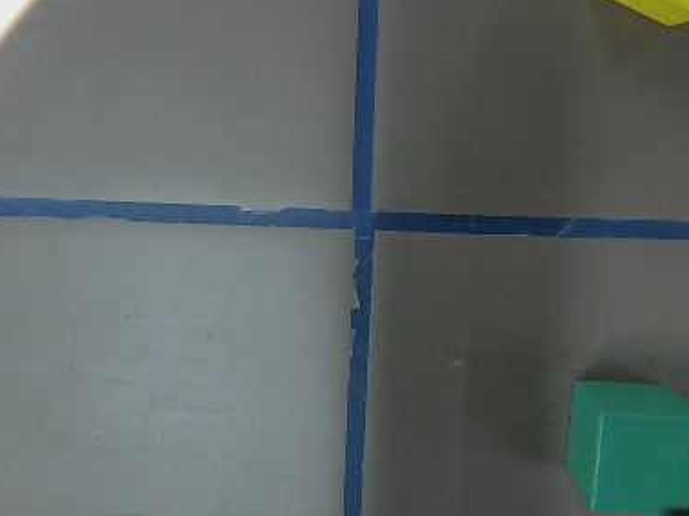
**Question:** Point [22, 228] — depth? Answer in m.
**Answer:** 0.435

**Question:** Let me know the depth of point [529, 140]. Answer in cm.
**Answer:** 42.3

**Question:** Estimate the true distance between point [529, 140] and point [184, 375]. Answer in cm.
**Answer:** 21.6

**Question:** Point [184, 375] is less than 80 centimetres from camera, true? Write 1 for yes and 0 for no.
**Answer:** 1

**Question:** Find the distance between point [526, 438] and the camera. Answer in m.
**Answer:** 0.450

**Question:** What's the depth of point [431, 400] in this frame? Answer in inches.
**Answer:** 17.6

